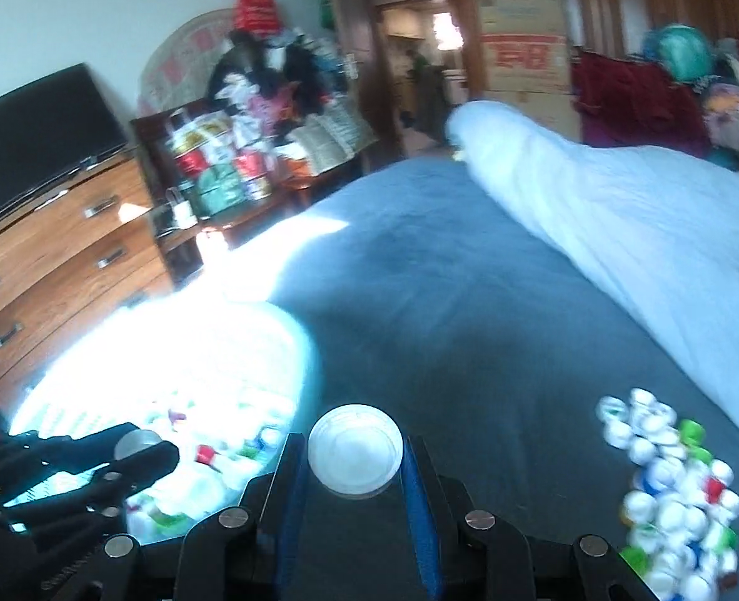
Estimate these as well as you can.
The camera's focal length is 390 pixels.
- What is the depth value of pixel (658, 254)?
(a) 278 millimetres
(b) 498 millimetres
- (b)
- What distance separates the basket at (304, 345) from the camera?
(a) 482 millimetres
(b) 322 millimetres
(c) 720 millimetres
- (b)
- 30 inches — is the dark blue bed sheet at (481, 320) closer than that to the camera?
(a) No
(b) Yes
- (b)
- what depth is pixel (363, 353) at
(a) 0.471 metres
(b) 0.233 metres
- (a)
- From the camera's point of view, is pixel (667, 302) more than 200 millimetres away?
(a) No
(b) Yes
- (b)
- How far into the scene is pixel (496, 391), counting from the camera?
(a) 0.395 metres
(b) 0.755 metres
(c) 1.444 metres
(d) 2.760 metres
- (a)
